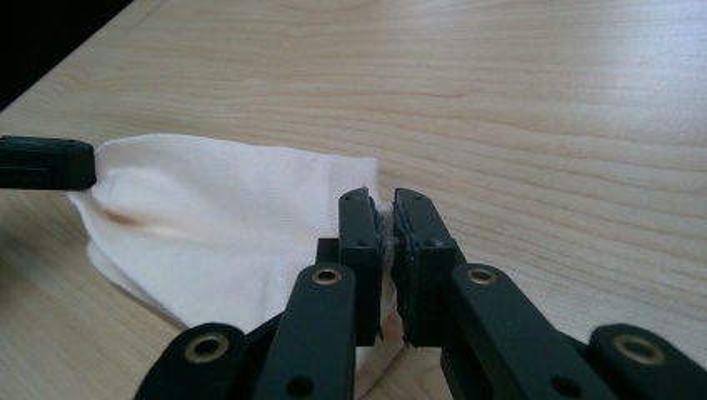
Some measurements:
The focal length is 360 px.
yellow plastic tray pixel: No yellow plastic tray in this image
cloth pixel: 225,217
